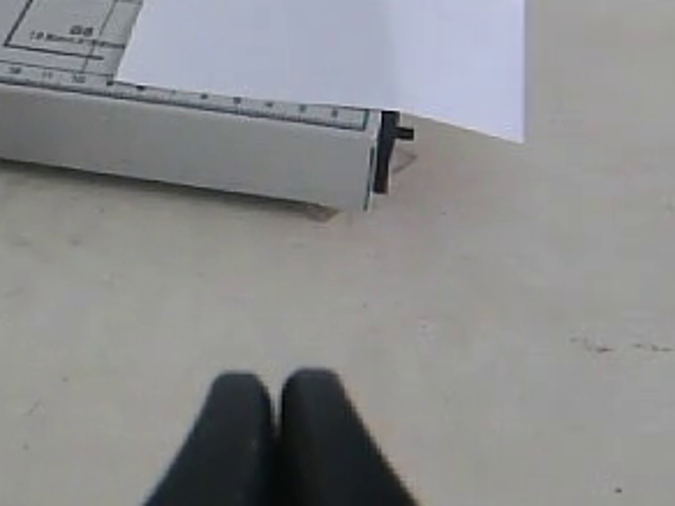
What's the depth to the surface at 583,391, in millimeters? 330 millimeters
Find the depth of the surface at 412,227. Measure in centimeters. 36.7 centimeters
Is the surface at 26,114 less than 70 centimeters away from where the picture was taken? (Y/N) Y
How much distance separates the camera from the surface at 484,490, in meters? 0.307 meters
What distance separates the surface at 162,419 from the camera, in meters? 0.313 meters
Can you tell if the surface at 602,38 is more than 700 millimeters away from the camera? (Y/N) N
